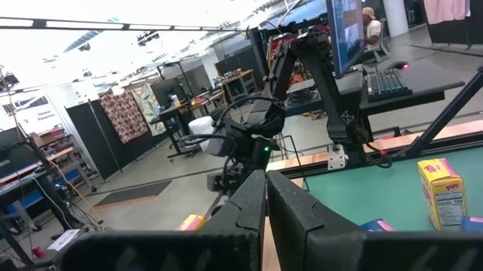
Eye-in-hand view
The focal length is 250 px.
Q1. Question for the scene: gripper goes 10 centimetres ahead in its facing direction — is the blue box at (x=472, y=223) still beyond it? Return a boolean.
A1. True

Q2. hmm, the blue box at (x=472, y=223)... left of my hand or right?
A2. right

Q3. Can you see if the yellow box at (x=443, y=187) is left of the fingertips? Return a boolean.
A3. False

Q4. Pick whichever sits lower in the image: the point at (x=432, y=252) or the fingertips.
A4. The point at (x=432, y=252)

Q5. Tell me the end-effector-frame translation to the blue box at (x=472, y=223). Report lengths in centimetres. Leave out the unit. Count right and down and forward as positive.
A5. 26.9, 14.5, 14.8

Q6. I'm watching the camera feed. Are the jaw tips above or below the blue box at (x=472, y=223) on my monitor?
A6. Above

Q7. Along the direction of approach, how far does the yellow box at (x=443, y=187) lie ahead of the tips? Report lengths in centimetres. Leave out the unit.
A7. 23.9

